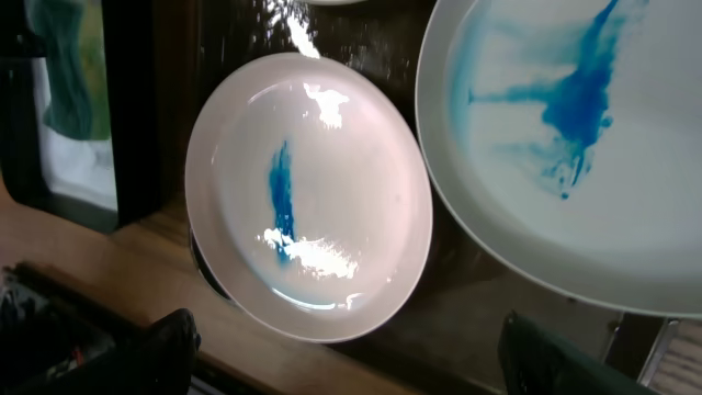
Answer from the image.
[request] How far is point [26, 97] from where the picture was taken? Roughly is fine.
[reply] About 0.36 metres.
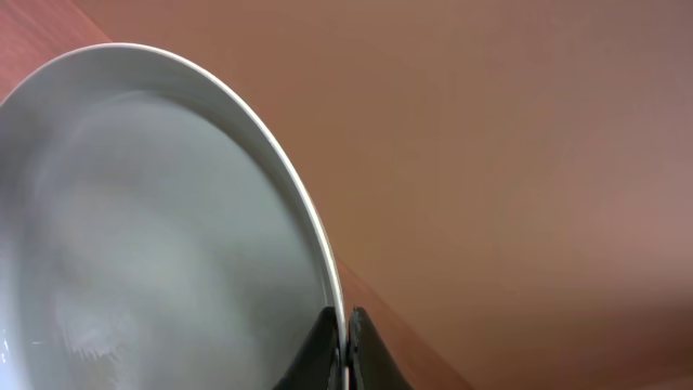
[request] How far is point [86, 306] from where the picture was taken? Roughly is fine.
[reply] About 0.14 metres.
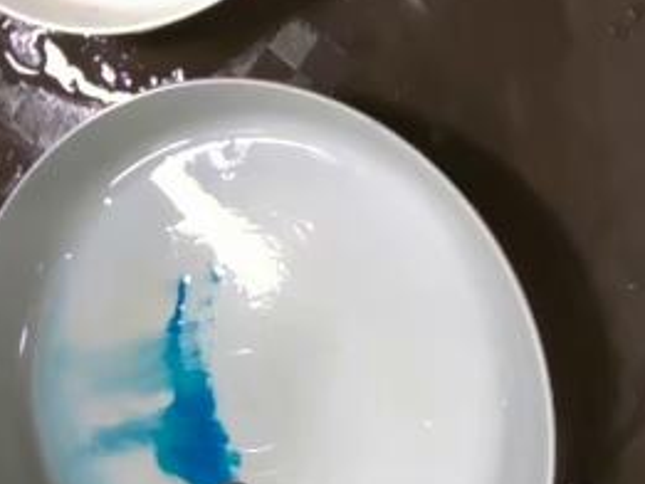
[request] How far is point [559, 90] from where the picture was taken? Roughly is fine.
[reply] About 0.21 metres.
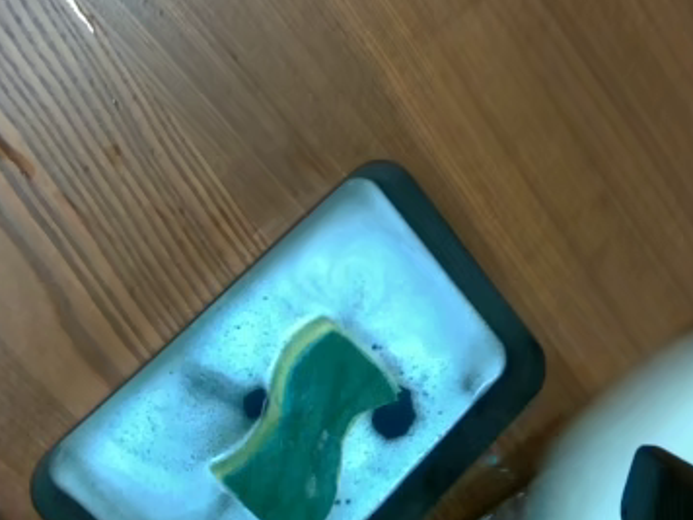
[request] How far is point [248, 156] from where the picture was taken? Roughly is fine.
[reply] About 0.38 metres.
